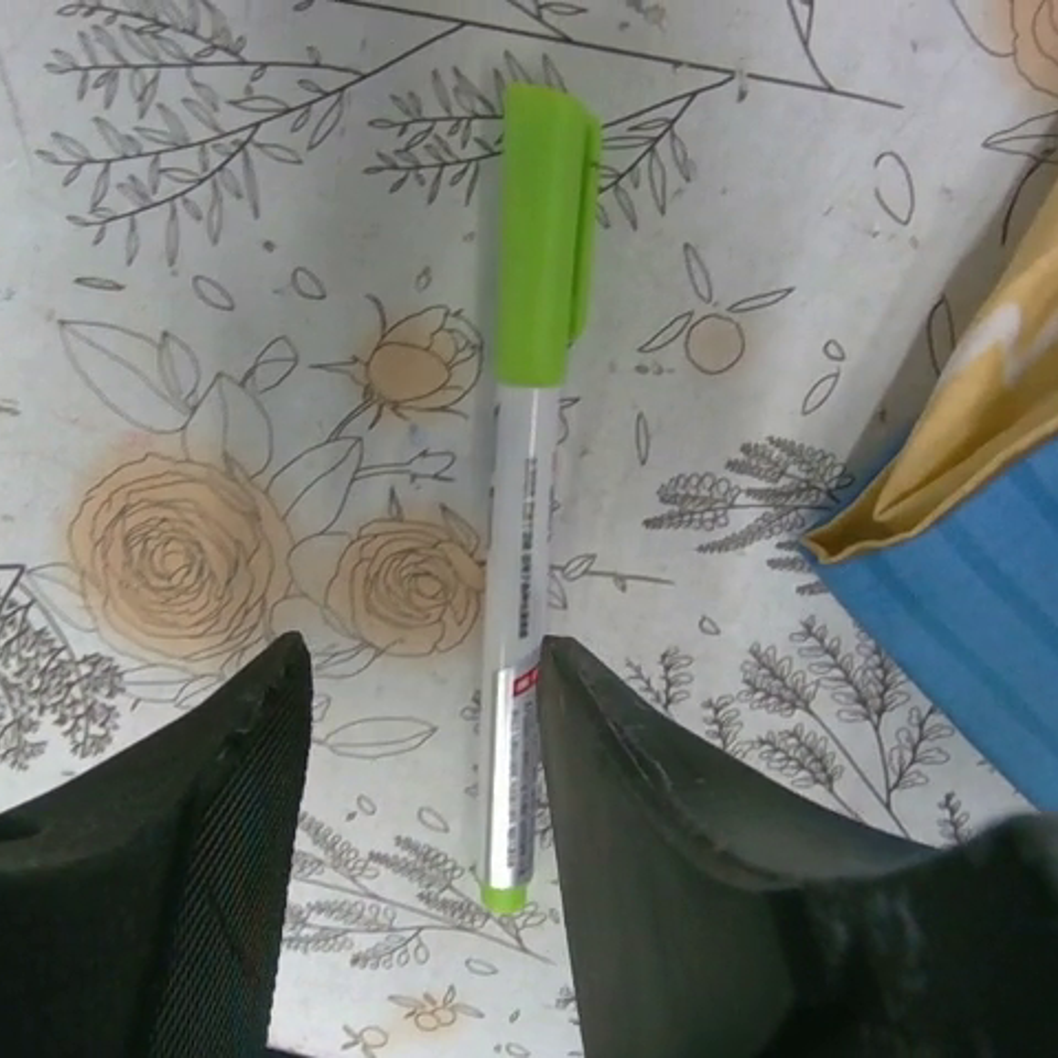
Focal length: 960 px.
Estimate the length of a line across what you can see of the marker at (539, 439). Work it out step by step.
True size ≈ 13.9 cm
Edge pixels: (522, 910), (553, 90)
Apparent size = sqrt((553 - 522)^2 + (910 - 90)^2) = 821 px
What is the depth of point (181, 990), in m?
0.071
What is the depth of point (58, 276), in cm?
15.3
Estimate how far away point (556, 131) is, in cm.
13.3
